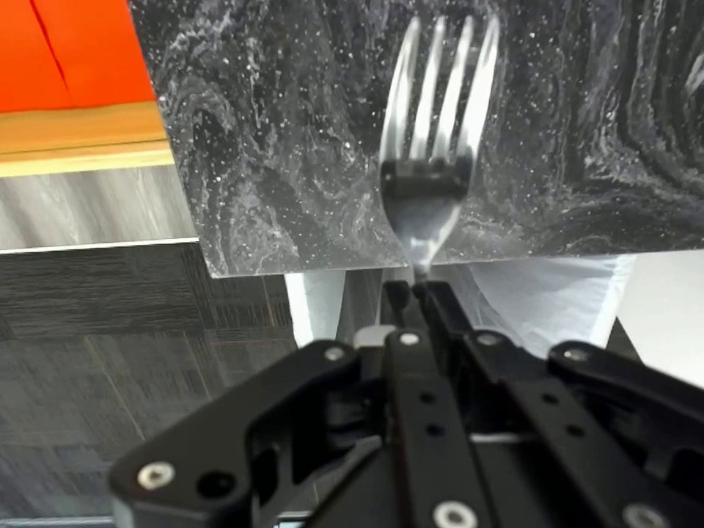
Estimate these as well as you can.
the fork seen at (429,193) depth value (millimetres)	172
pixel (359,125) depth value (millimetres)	308
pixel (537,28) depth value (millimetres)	277
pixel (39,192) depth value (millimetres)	1404
